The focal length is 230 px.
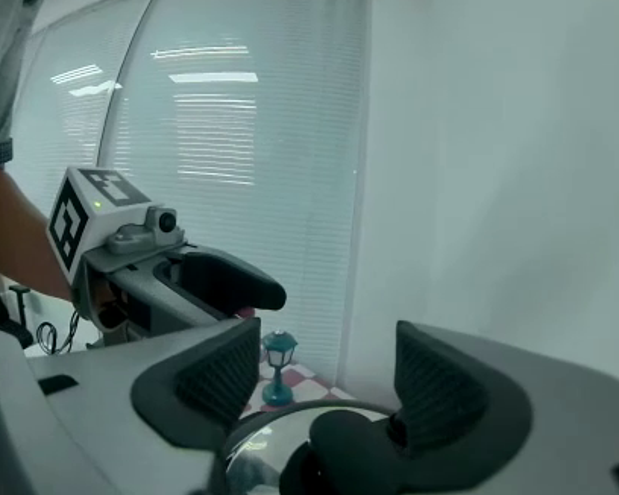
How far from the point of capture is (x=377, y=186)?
2.334 ft

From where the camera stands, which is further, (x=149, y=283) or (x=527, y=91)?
(x=527, y=91)

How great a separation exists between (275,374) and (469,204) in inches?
26.33

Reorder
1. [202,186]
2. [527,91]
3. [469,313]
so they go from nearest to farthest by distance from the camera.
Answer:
1. [527,91]
2. [469,313]
3. [202,186]

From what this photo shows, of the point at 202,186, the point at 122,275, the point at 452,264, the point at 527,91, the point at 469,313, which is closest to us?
the point at 122,275

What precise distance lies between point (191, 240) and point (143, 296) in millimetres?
739

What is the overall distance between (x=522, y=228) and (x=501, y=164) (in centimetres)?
16.4

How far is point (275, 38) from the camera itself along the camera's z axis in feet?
2.189

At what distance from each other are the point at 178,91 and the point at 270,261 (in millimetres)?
749

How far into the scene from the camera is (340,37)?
0.659 metres

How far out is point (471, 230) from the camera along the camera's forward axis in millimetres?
540

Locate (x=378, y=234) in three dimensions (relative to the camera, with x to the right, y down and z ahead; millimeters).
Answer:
(226, -39, 734)

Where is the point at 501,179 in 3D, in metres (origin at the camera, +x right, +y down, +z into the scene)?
(0.448, -0.144, 0.419)

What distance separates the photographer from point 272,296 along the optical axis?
0.199 meters

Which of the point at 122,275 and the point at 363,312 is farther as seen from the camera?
the point at 363,312

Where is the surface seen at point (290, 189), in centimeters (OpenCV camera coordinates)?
(-6.5, -19.4, 75.1)

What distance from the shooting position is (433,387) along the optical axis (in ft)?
0.217

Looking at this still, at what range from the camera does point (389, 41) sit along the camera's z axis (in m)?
0.630

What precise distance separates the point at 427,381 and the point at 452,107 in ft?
2.717

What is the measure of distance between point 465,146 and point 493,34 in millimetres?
330

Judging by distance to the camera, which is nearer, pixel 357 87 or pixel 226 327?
pixel 226 327

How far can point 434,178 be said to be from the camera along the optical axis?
696 millimetres

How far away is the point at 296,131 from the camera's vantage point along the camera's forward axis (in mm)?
721
